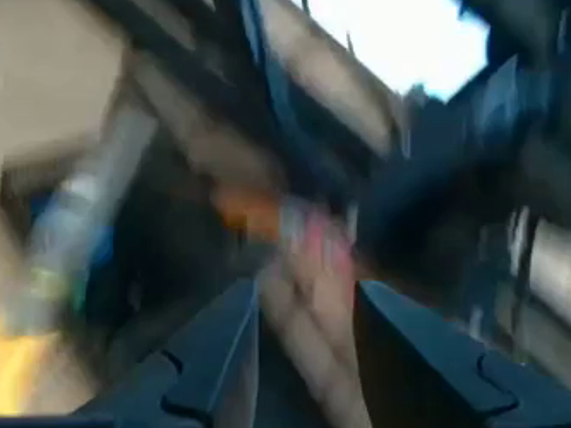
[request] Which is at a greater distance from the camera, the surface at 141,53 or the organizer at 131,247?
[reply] surface at 141,53
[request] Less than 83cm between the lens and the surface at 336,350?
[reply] yes
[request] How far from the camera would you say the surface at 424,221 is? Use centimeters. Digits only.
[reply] 38.3
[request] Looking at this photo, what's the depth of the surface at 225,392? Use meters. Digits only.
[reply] 0.066
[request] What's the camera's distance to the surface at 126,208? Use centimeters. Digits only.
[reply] 28.2
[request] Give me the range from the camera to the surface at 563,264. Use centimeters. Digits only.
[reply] 49.1
